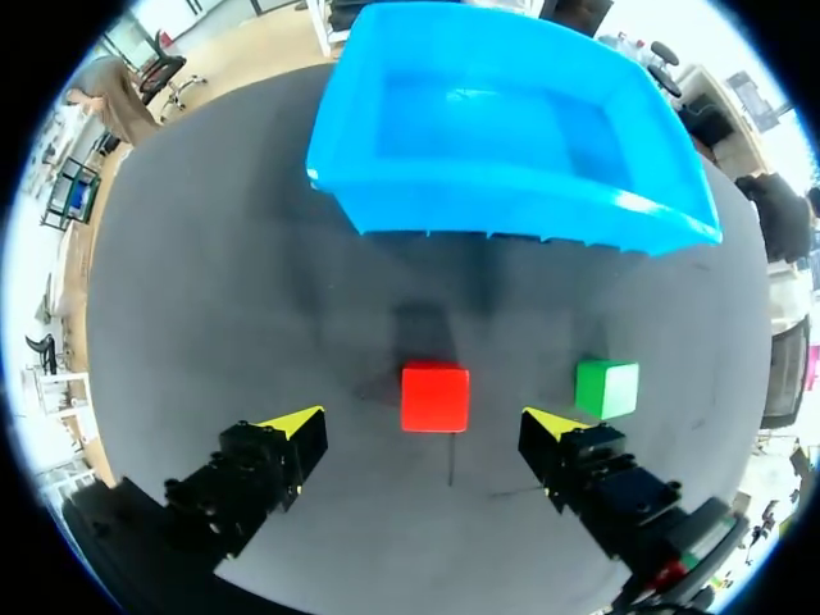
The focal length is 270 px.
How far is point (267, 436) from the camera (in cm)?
6.9
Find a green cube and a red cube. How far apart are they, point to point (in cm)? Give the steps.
Green cube: at (607, 388), depth ≈ 11.5 cm
Red cube: at (434, 395), depth ≈ 11.3 cm
Difference across the image ≈ 9.4 cm
Depth difference = 11.5 − 11.3 = 0.2 cm
Straight-line distance = √(difference across the image² + depth difference²) = √(9.4² + 0.2²) = 9.4 cm
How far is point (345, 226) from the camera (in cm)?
14.6
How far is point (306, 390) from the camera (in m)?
0.138
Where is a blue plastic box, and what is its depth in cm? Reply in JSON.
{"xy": [501, 140], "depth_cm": 14.8}
